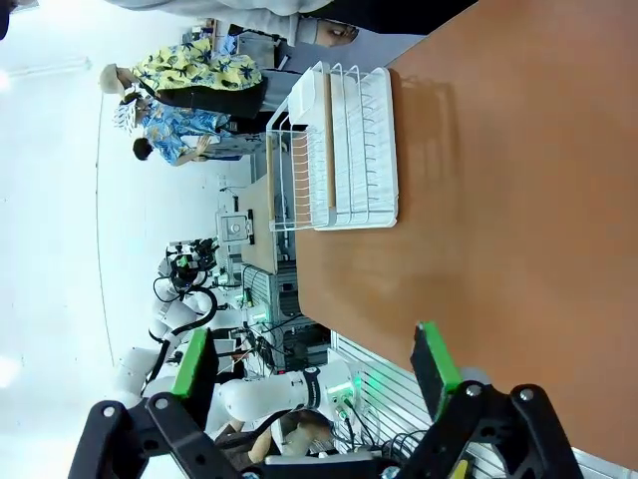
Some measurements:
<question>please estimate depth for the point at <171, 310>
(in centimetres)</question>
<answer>110.4 cm.</answer>
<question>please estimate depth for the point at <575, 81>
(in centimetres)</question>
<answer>30.9 cm.</answer>
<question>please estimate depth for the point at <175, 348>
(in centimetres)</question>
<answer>107.4 cm.</answer>
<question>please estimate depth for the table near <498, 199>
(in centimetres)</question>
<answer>44.8 cm.</answer>
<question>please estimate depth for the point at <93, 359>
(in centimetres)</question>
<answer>446.3 cm.</answer>
